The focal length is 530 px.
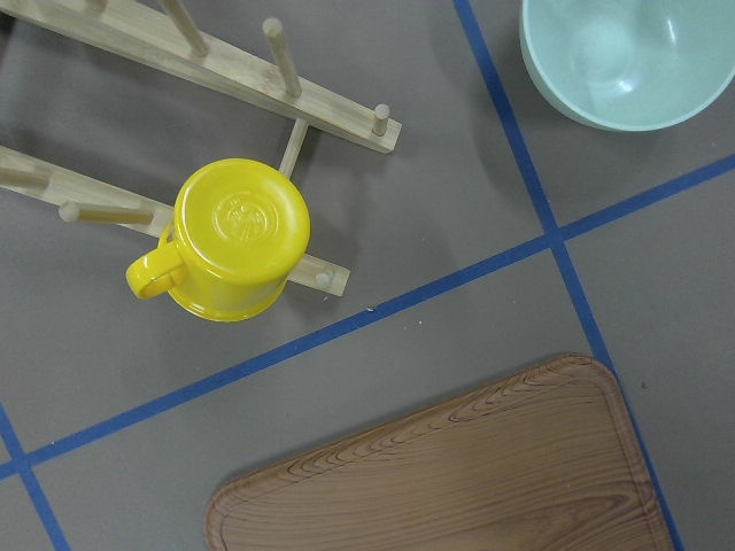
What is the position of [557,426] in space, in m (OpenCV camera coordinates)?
(0.129, 0.101, 0.362)

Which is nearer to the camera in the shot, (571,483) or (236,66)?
(236,66)

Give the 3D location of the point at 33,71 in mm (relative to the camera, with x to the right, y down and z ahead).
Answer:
(-222, -137, 353)

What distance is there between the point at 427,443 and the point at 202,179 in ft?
0.740

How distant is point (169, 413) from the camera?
0.370m

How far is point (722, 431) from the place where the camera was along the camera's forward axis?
379 mm

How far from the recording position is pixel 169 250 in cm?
25.6

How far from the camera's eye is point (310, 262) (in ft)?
1.111

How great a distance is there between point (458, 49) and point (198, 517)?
36.9 cm

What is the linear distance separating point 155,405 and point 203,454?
4.7 cm

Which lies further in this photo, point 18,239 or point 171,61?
point 18,239

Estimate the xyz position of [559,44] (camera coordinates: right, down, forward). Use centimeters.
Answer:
(12.7, -15.4, 35.1)

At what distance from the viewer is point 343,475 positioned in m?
0.362

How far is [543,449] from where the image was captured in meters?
0.363

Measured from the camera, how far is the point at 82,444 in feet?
1.214

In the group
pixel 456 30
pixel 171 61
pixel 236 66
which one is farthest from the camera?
pixel 456 30

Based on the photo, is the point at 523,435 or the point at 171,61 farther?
the point at 523,435

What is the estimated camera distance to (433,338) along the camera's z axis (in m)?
0.371

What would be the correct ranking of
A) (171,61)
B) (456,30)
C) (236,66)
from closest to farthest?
(236,66) → (171,61) → (456,30)

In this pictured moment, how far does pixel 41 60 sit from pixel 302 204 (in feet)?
0.747

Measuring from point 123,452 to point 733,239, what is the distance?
1.478ft

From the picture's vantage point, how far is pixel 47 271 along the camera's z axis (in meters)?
0.362

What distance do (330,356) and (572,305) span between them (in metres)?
0.172
